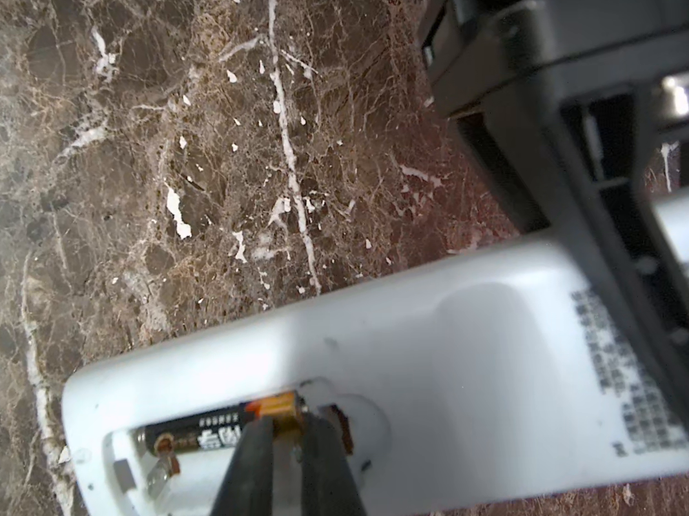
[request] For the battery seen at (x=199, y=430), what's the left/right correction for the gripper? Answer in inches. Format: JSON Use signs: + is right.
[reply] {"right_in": -0.7}
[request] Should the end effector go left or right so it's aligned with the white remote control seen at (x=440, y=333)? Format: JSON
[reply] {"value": "right"}
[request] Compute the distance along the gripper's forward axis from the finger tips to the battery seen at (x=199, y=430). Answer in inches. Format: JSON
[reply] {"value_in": 0.3}
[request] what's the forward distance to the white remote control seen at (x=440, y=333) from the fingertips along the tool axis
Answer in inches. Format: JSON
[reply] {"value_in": 0.2}
